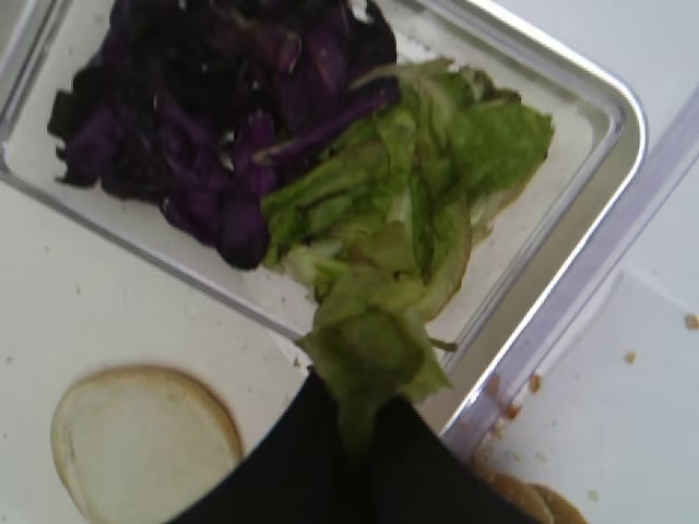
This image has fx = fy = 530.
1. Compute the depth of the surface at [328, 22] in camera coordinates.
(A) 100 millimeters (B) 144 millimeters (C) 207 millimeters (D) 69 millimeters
(C)
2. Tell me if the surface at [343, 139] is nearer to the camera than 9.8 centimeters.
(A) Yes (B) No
(B)
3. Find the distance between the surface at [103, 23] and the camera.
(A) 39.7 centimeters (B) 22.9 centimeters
(B)
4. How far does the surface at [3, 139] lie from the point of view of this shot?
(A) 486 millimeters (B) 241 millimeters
(B)
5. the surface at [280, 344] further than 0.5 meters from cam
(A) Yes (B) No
(B)
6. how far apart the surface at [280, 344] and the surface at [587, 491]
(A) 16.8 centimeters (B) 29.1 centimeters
(A)
